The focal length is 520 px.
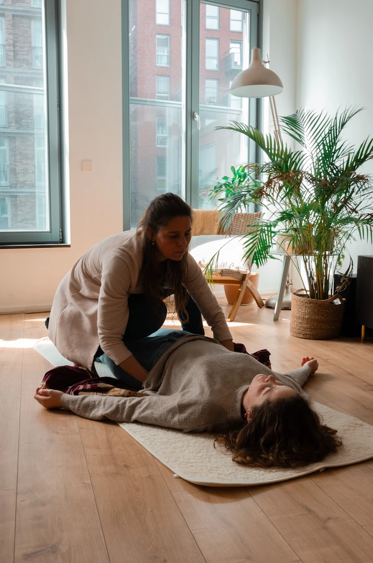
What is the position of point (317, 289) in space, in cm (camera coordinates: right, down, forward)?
(83, 5, 329)

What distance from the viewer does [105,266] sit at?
2.04m

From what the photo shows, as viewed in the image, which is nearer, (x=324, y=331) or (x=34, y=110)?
(x=324, y=331)

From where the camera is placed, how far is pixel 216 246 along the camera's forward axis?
13.1ft

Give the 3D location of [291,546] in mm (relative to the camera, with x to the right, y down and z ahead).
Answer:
(241, 608, 1188)

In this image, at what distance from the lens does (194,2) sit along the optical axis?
4.53 metres

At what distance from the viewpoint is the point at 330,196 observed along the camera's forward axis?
311cm

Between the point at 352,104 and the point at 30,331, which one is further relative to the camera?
the point at 352,104

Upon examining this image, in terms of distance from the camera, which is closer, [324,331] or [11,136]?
[324,331]

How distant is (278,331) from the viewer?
347 cm

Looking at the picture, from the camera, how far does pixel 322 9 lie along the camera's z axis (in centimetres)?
434

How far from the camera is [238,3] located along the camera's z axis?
477 centimetres

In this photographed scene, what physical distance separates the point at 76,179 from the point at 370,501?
330 cm

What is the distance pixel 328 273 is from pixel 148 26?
2.70 m

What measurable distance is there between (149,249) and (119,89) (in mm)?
2562

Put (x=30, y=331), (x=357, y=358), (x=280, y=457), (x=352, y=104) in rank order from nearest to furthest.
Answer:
(x=280, y=457)
(x=357, y=358)
(x=30, y=331)
(x=352, y=104)

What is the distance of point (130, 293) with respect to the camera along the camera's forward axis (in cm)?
211

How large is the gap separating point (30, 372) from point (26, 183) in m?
2.09

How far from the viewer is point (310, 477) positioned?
151 centimetres

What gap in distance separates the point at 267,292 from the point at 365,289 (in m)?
1.89

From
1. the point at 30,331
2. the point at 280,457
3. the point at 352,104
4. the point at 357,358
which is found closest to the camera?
the point at 280,457

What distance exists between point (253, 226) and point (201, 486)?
6.72 ft

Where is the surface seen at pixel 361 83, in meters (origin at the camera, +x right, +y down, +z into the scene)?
(1.30, -1.48, 3.86)
